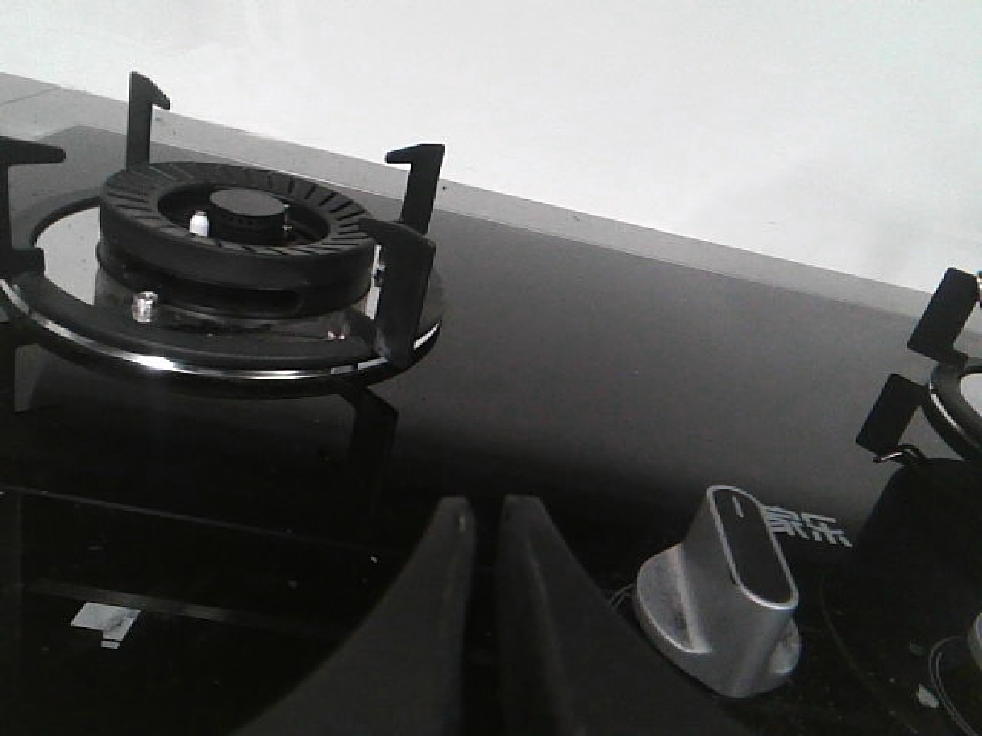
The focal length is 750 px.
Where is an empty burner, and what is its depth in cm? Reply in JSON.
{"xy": [232, 261], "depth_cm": 27.7}
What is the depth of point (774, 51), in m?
0.551
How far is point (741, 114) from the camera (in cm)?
57.1
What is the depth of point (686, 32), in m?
0.546
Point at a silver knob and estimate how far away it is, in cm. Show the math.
Position in the image: (729, 591)
Edges: (674, 546), (800, 654)
Size in pixels = √((800 − 674)² + (654 − 546)²) = 166 px
Actual size ≈ 4.1 cm
Depth = focal length × actual size ÷ size in pixels = 750 × 4.1 ÷ 166 = 18.5 cm
